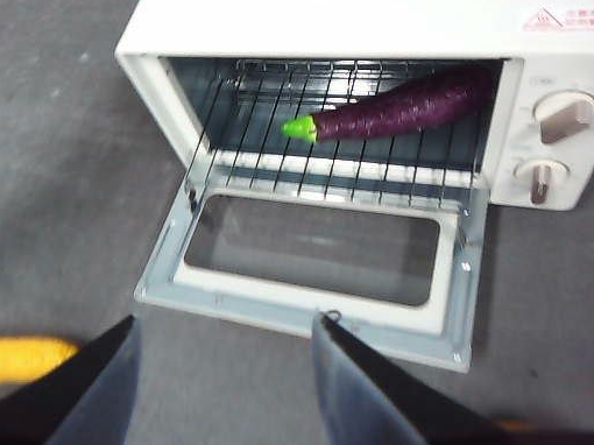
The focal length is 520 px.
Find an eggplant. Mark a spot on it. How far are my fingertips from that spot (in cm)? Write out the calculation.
Where the fingertips would meet: at (230, 326), depth: about 13.4 cm
Eggplant: at (396, 108), depth: about 42.7 cm
Ahead = object depth - fingertip depth = 42.7 - 13.4 = 29.3 cm
Right of the fingertips: about 13.5 cm
Down from the fingertips: about -12.1 cm
Straight-line distance = sqrt(ahead^2 + right^2 + down^2) = sqrt(29.3^2 + 13.5^2 + (-12.1)^2) = 34.5 cm
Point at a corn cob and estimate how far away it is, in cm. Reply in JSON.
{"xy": [15, 358], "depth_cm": 49.6}
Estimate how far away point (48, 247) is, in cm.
60.3
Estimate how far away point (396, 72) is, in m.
0.529
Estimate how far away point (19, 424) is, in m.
0.078
